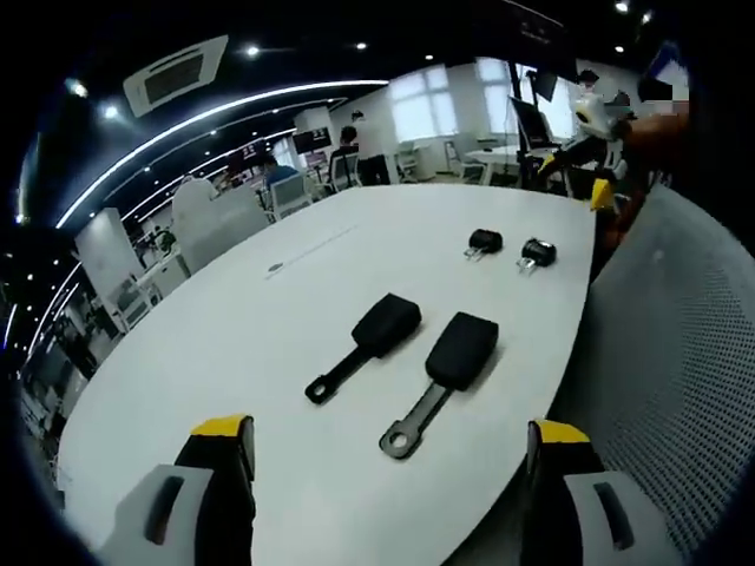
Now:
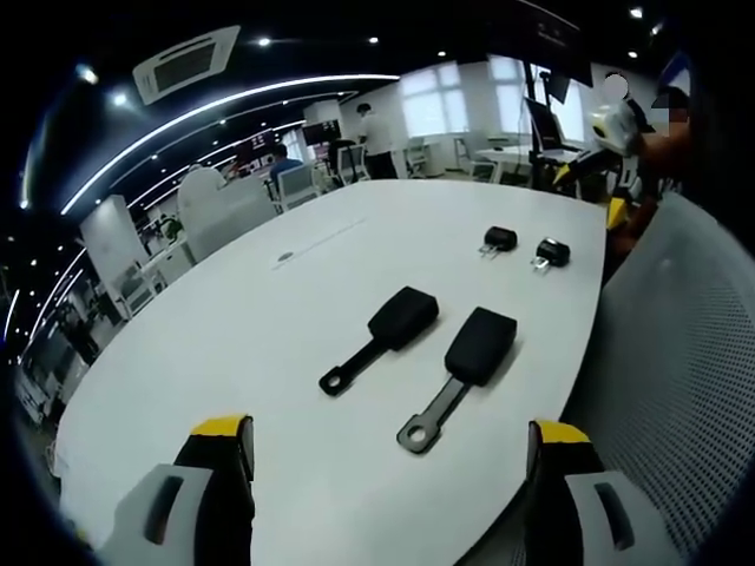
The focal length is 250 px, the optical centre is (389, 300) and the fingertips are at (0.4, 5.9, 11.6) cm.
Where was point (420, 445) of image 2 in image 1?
[402, 450]
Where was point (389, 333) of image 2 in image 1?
[372, 340]
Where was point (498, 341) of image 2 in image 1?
[479, 345]
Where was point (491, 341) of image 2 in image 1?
[472, 345]
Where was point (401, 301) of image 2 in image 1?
[383, 308]
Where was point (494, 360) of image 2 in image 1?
[476, 364]
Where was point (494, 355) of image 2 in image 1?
[475, 360]
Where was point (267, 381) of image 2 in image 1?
[256, 390]
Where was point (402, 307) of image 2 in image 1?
[385, 314]
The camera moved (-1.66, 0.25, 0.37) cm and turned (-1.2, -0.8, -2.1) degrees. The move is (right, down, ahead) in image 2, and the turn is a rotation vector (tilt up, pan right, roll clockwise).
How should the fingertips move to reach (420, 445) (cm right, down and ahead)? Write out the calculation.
Match in image 1: (402, 450)
Lens distortion: too large to triangulate
Depth ≈ 17.8 cm
Right of the camera ≈ 2.6 cm
Down from the camera ≈ 11.8 cm
Offset = (right, down, depth) − fingertips = (2.6, 11.8, 17.8) − (0.4, 5.9, 11.6) = (2.2, 5.9, 6.2) cm
Would closing now pinch that exact spot? no
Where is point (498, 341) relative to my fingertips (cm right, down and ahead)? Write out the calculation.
Match in image 1: (479, 345)
Lens distortion: too large to triangulate
Depth ≈ 21.3 cm
Right of the camera ≈ 10.1 cm
Down from the camera ≈ 3.8 cm
Offset = (right, down, depth) − fingertips = (10.1, 3.8, 21.3) − (0.4, 5.9, 11.6) = (9.7, -2.1, 9.7) cm
Would closing now pinch that exact spot? no
